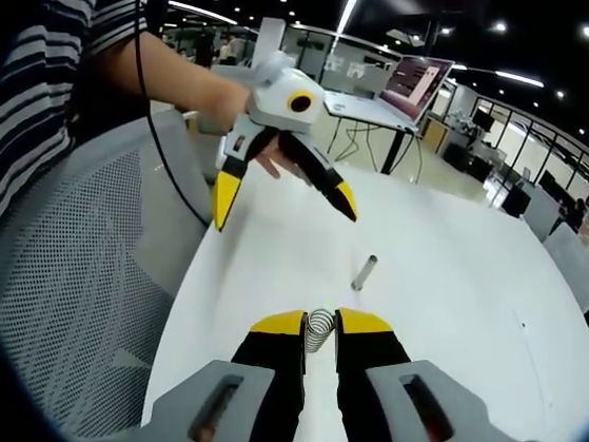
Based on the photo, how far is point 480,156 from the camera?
12.280 feet

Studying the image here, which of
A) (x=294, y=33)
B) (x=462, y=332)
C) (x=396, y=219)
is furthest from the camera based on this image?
(x=294, y=33)

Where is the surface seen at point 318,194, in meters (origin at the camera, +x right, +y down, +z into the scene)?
(0.048, -0.053, 0.444)

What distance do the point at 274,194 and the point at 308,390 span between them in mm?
328

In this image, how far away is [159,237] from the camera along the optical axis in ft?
0.787

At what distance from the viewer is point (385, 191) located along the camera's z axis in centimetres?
51.8

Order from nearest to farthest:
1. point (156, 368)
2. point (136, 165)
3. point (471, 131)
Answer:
point (156, 368), point (136, 165), point (471, 131)

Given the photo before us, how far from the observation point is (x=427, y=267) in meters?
0.330

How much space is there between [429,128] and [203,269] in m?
5.655

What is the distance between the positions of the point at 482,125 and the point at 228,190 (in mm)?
5290

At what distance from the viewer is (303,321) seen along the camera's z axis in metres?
0.098

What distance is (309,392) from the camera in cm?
16.7

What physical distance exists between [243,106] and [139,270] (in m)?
0.228

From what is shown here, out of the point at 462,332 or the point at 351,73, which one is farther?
the point at 351,73

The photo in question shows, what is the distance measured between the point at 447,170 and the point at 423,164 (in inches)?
31.12

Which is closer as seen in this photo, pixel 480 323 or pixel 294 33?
pixel 480 323

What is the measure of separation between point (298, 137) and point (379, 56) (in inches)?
238.30

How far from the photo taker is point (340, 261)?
31.4 cm

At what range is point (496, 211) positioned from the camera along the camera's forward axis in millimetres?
634

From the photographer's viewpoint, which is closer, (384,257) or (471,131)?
(384,257)

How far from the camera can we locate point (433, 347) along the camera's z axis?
212 mm

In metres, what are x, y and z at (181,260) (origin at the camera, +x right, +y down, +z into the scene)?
(-0.152, 0.053, 0.271)

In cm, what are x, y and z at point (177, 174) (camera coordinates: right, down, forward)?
(-15.9, -6.1, 26.8)
